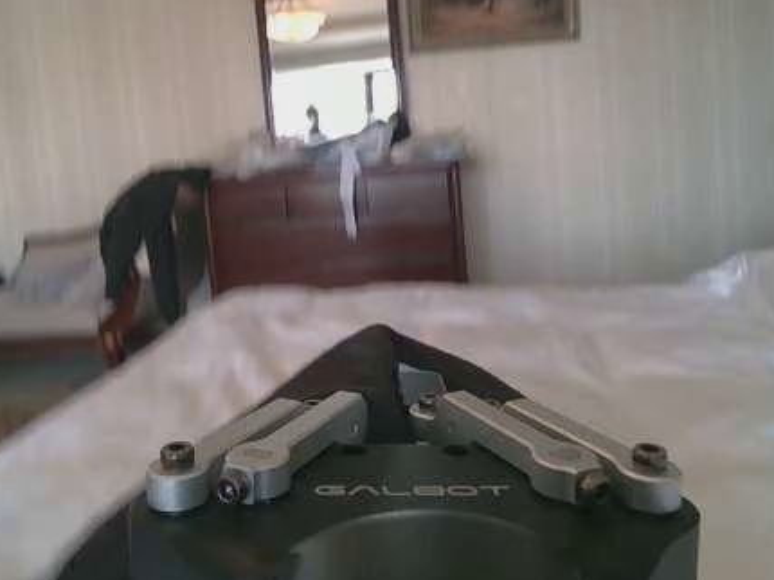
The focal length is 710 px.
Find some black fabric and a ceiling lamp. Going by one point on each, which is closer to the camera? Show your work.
Black fabric: at (139, 217), depth ≈ 289.0 cm
Ceiling lamp: at (292, 26), depth ≈ 350.0 cm
Compare the depths: 289.0 < 350.0
Answer: black fabric
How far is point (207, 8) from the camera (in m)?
3.609
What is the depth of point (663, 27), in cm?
328.0
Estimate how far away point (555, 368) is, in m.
1.008
